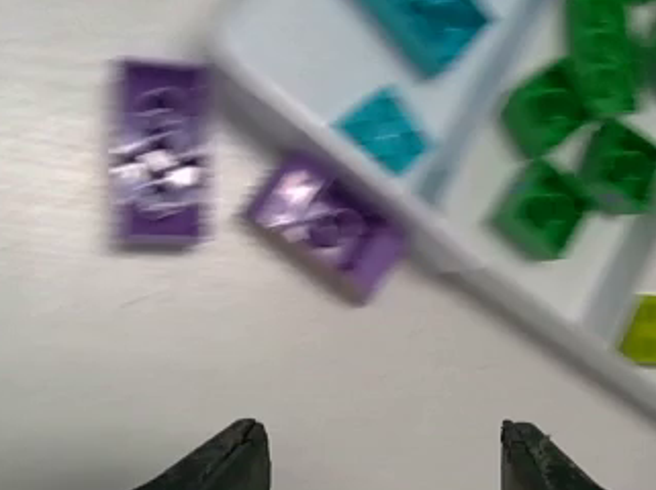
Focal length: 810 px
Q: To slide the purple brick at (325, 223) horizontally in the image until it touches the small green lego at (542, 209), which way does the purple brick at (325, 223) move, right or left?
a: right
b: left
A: a
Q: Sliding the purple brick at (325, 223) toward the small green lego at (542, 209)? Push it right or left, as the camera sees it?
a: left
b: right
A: b
